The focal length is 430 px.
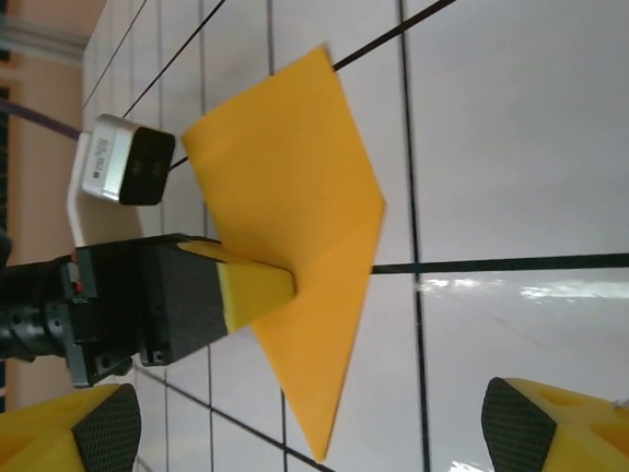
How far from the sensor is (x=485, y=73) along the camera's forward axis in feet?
0.498

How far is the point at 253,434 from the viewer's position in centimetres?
27.2

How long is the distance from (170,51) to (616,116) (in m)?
0.382

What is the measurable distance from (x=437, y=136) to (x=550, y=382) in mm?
94

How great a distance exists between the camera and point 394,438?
180 mm

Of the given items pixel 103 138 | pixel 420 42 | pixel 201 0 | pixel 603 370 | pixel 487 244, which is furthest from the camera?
pixel 201 0

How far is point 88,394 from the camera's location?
0.268 ft

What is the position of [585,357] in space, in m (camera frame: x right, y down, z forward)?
(0.078, 0.035, 0.125)

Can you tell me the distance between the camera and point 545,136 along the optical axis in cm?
13.5

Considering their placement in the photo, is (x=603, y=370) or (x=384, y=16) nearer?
(x=603, y=370)

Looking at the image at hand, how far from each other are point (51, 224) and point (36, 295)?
0.598 metres

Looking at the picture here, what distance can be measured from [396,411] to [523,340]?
0.215ft

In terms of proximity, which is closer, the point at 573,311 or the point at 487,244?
the point at 573,311

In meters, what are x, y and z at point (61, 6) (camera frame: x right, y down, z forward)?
(-0.399, -0.363, 0.670)

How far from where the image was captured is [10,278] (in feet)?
0.779

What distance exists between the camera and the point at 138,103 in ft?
1.575

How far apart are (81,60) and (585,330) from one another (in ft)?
2.928

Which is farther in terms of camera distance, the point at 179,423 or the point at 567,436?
the point at 179,423

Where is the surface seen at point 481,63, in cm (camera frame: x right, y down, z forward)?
(5.8, -6.0, 15.3)

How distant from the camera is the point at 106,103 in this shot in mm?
607

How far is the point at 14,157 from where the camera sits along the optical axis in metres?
0.719

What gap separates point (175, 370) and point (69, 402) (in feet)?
1.066

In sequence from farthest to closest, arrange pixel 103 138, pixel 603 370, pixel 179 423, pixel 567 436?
pixel 179 423 > pixel 103 138 > pixel 603 370 > pixel 567 436
